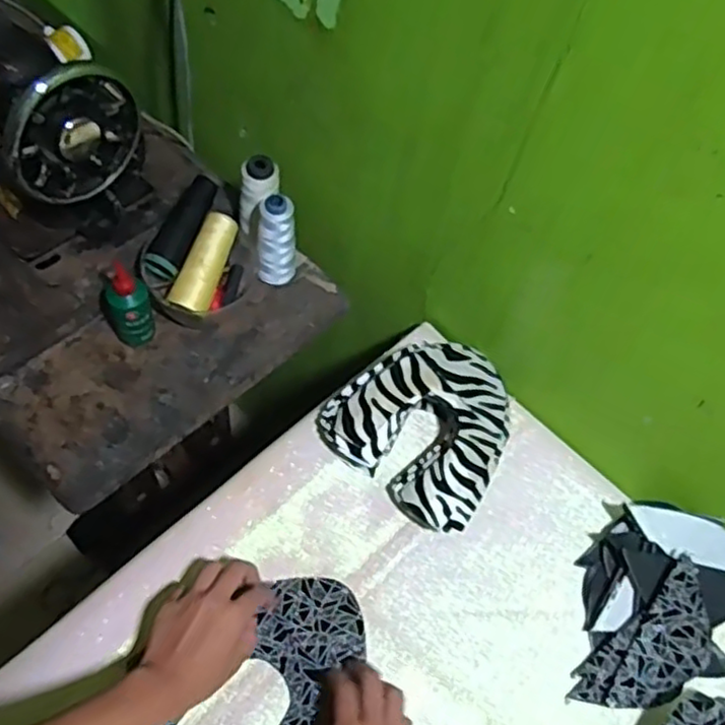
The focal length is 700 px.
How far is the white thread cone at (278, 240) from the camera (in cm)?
77.1
